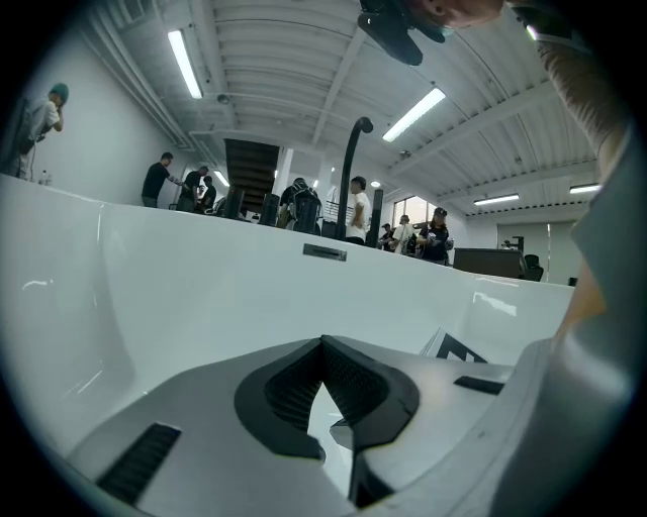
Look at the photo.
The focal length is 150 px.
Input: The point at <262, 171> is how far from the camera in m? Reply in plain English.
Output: It's about 3.34 metres away.
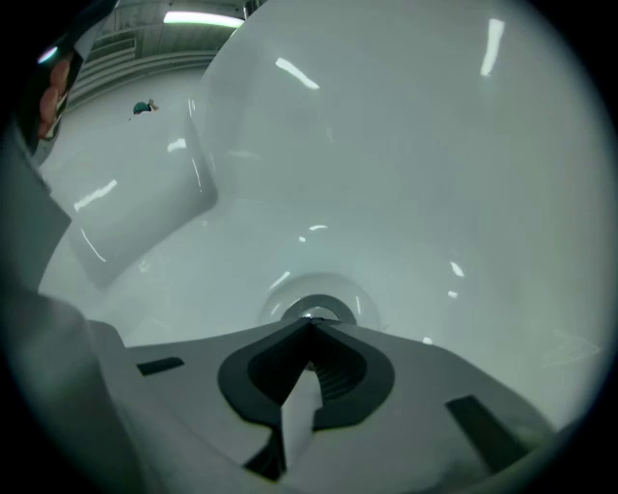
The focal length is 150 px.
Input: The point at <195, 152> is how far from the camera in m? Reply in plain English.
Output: It's about 0.39 metres away.
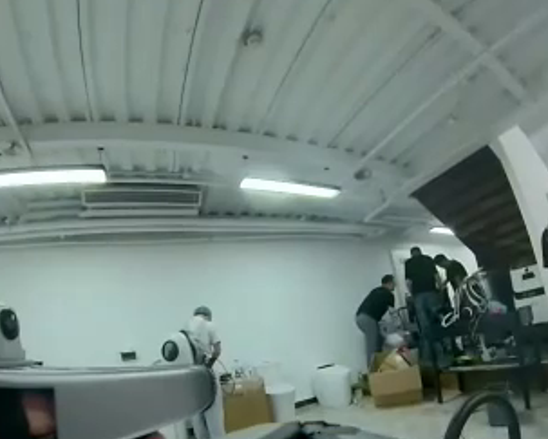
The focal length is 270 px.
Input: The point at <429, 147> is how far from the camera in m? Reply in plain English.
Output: It's about 3.06 metres away.
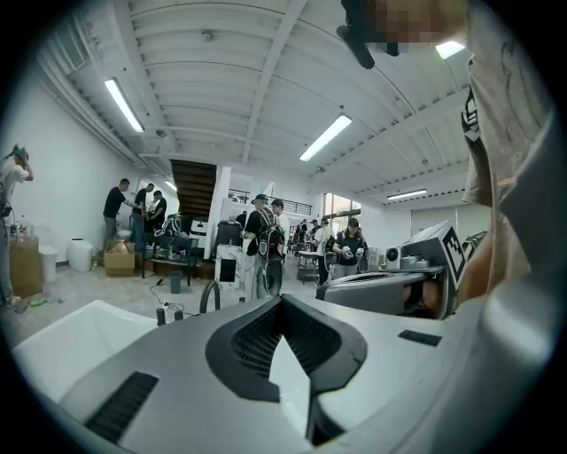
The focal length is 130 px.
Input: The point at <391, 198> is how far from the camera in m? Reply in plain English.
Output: It's about 3.39 metres away.
